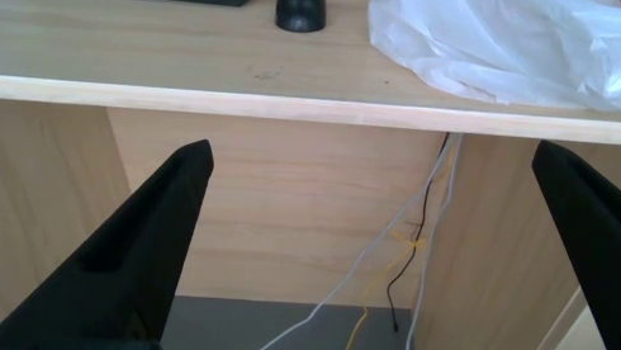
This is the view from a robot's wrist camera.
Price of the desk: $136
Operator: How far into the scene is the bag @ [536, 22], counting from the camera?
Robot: 24.3 centimetres
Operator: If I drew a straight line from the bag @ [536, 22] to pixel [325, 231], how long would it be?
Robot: 80.3 centimetres
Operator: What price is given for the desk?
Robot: $136
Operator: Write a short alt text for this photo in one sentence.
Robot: A light wooden desk with a few cables hanging down behind it, seen between two black gripper fingers.
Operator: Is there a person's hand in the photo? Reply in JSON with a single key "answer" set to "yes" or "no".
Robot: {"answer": "no"}
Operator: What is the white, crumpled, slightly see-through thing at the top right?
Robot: A plastic bag
